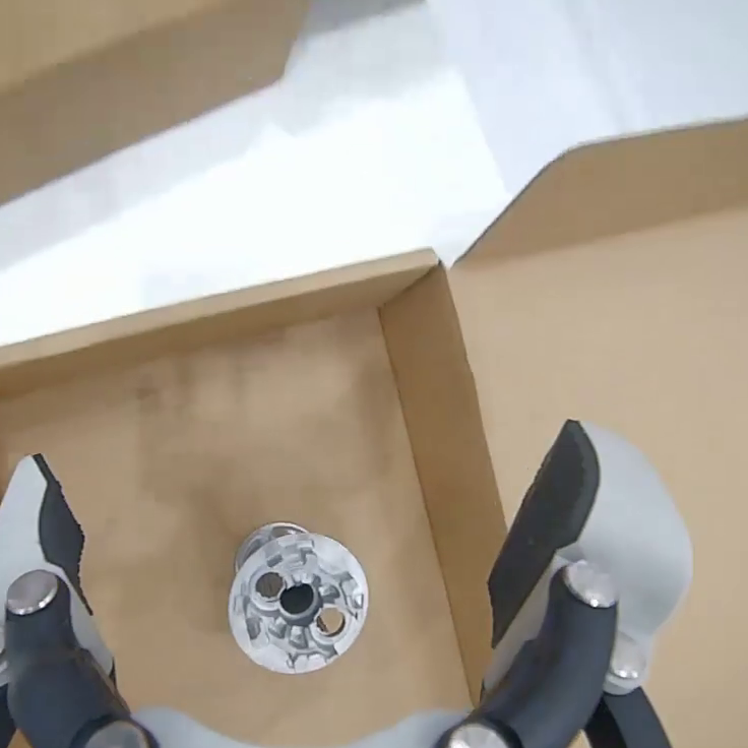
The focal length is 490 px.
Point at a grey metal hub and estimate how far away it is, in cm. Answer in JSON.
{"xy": [299, 596], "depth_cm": 19.7}
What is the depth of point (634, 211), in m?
0.184
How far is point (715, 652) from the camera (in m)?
0.213
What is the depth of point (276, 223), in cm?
25.0
